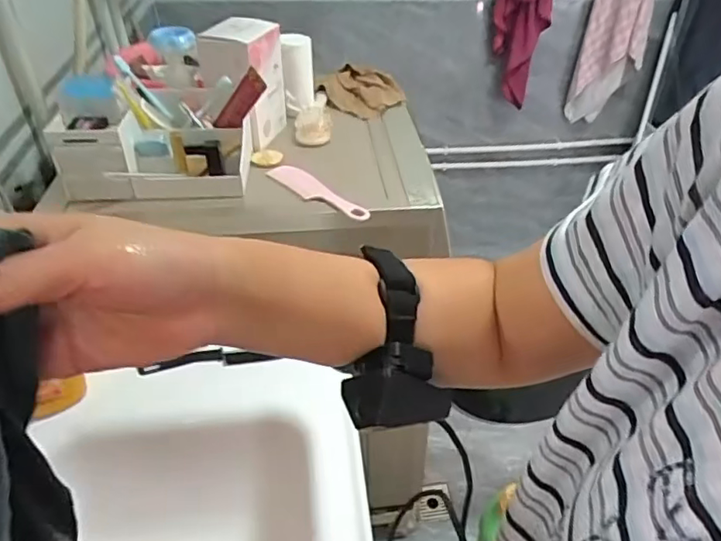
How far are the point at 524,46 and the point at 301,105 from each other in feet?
4.030

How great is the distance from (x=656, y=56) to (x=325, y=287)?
236.3 cm

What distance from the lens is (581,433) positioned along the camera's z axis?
276 millimetres

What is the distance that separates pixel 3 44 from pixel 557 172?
6.726 ft

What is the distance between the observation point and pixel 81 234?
0.248 metres

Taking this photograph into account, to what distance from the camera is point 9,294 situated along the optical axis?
223 mm

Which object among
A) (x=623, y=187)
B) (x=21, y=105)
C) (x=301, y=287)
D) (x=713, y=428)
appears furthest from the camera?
(x=21, y=105)

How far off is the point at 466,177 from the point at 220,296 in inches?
84.79

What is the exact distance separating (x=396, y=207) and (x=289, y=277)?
0.558 m

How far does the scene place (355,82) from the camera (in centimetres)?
113.1

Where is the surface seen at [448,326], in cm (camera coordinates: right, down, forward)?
(5.4, 3.5, 35.0)

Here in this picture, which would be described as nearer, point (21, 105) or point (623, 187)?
point (623, 187)

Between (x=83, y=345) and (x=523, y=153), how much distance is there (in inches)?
89.80

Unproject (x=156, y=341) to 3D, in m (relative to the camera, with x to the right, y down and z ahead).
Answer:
(-0.096, 0.033, 0.275)

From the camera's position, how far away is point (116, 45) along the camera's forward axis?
1.409m

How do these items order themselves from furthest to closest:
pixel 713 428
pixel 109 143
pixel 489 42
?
pixel 489 42, pixel 109 143, pixel 713 428

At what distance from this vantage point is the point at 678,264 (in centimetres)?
22.6

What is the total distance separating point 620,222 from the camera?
271 mm

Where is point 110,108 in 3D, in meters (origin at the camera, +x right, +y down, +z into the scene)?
(-0.361, -0.234, 0.851)

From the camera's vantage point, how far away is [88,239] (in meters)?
0.247

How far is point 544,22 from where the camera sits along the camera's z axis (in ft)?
6.388

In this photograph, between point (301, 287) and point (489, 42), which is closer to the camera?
point (301, 287)

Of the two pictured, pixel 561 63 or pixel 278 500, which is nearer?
pixel 278 500
